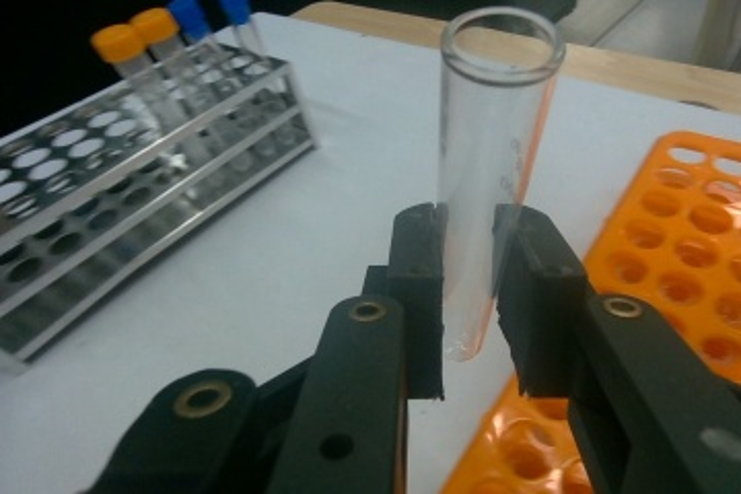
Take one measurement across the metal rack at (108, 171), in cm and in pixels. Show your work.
Real span ≈ 11.7 cm
Edge pixels: (65, 111), (168, 246)
Apparent span = √((168 − 65)² + (246 − 111)²) = 170 px
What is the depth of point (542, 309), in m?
0.078
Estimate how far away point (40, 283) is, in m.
0.244
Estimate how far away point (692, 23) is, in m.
1.901
